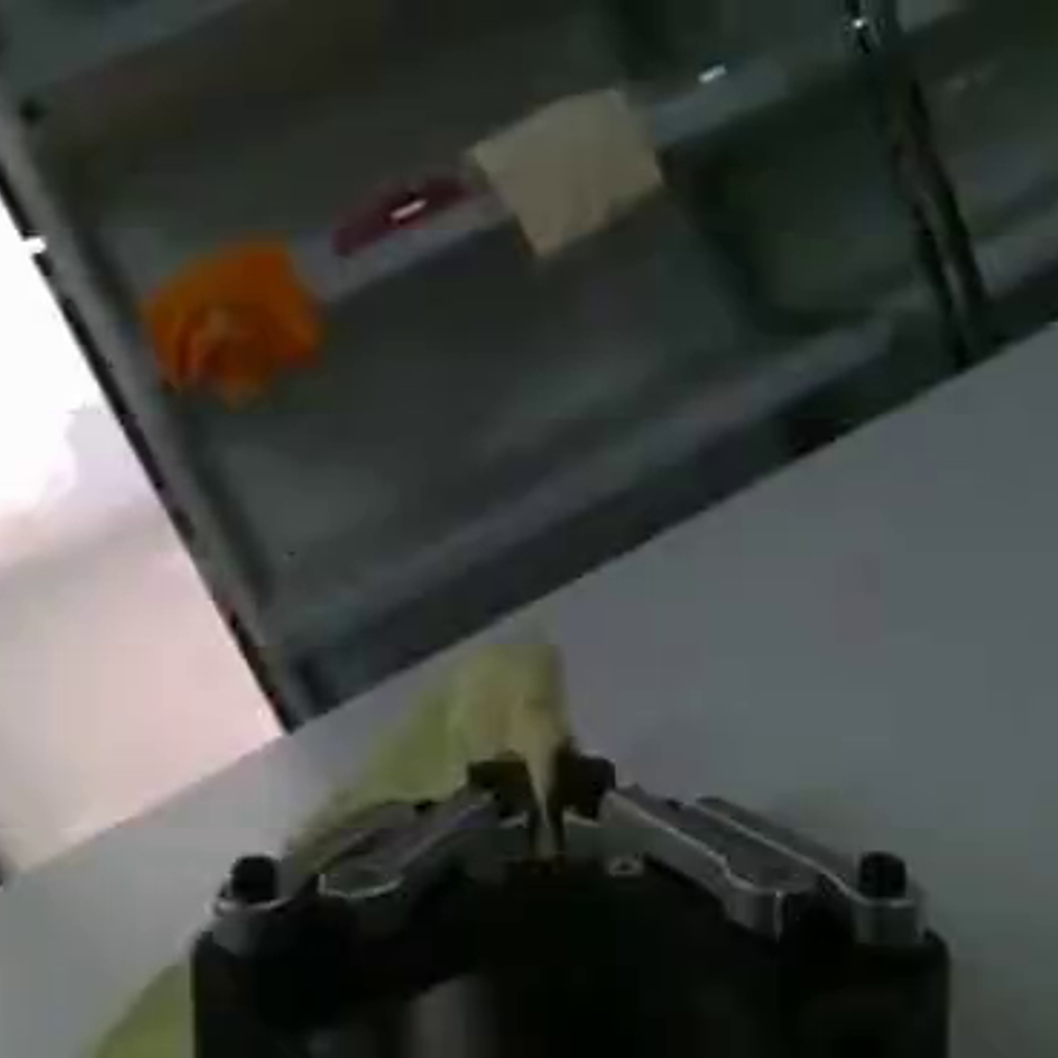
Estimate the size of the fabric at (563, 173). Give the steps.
Physical span ≈ 19.8 cm
Edges: (506, 205), (642, 130)
Apparent span = √((642 - 506)² + (205 - 130)²) = 155 px
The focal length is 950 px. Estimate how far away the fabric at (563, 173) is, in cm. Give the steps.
Distance = focal length · physical span / apparent span = 950 · 19.8 / 155 = 121.4 cm
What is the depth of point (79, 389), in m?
1.604
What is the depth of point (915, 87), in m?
1.112
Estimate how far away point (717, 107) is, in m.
1.209
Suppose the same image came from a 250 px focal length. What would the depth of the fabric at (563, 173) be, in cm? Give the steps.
Distance = focal length · physical span / apparent span = 250 · 19.8 / 155 = 31.9 cm
